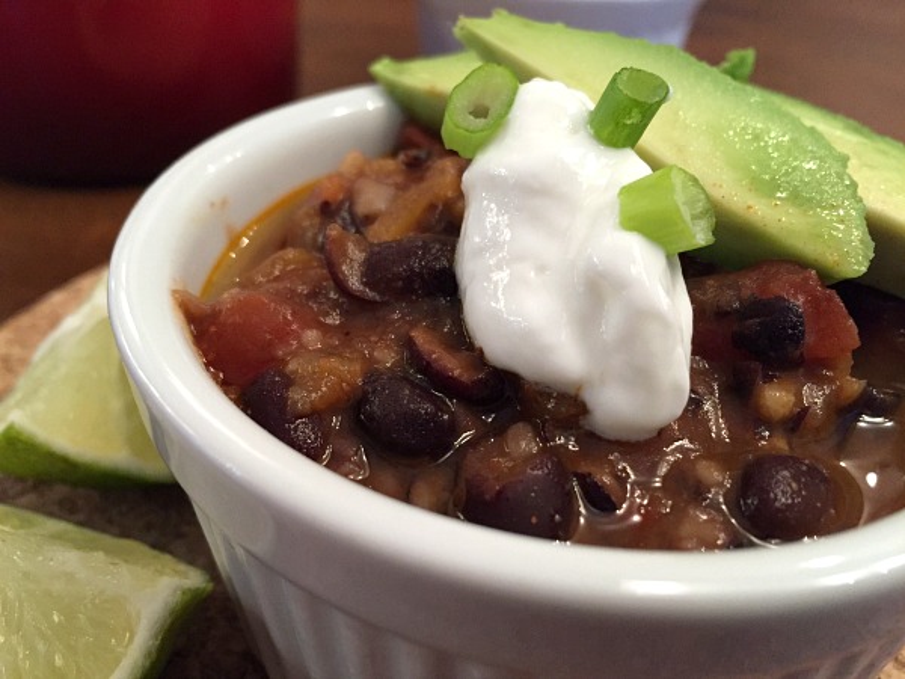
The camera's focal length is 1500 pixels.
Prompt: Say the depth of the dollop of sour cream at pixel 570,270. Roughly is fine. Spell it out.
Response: sixteen centimetres

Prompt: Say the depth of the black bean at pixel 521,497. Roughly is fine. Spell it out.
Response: fifteen centimetres

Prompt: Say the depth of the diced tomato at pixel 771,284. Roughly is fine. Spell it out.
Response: seventeen centimetres

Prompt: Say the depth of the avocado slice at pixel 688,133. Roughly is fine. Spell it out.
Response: eighteen centimetres

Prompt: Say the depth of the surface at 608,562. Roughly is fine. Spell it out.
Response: fourteen centimetres

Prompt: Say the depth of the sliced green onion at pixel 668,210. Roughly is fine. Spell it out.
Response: sixteen centimetres

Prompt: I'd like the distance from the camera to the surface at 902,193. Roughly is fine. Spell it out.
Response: eighteen centimetres

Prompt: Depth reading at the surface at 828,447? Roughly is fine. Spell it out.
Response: seventeen centimetres

